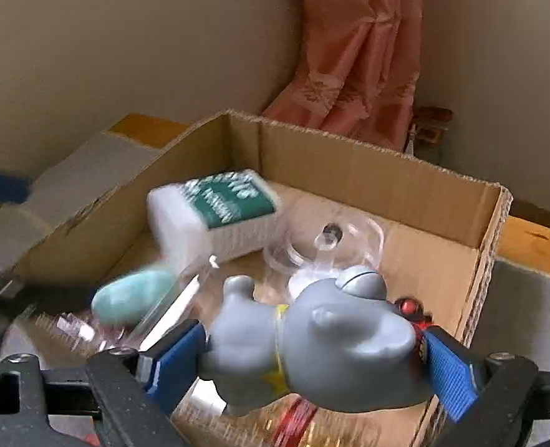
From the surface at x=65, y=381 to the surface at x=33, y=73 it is 48.7 cm.
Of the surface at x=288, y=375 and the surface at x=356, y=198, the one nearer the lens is the surface at x=288, y=375.
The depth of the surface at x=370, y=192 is 37.0 cm.
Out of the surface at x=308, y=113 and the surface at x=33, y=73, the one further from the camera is the surface at x=308, y=113.
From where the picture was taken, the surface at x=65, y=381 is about 8.6 cm away.
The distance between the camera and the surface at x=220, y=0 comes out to 69.8 cm.
